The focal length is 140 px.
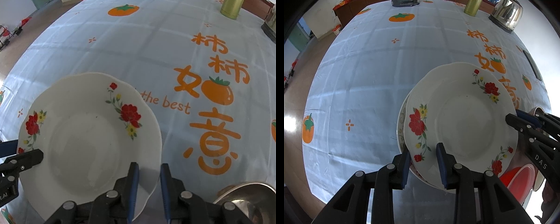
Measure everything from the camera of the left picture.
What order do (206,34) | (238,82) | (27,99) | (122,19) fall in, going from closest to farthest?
(238,82), (27,99), (206,34), (122,19)

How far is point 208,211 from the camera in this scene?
5.7cm

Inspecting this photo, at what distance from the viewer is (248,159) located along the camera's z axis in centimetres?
14.9

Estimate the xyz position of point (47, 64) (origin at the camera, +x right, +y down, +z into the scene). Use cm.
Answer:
(-20.9, -11.6, 27.2)

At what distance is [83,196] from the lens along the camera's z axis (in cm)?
12.9

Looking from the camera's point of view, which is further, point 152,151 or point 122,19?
point 122,19

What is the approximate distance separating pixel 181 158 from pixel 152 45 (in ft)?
0.682

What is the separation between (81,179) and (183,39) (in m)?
0.296

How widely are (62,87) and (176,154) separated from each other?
0.162 m

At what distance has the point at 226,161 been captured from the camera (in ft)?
0.502

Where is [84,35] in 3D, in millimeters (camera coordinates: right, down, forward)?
(-133, -193, 300)

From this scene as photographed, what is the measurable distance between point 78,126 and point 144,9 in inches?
14.34

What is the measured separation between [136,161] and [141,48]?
0.679 ft

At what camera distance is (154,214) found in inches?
5.38

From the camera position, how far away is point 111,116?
0.156 m

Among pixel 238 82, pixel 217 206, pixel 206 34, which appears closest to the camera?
pixel 217 206

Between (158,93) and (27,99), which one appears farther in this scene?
(27,99)

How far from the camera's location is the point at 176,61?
230 millimetres

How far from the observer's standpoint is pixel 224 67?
0.219 m

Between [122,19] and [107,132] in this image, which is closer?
[107,132]

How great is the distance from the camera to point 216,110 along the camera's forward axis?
18.5 centimetres

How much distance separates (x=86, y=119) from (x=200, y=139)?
0.144 m

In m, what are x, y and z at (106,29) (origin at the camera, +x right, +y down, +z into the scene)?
(-0.076, -0.202, 0.298)
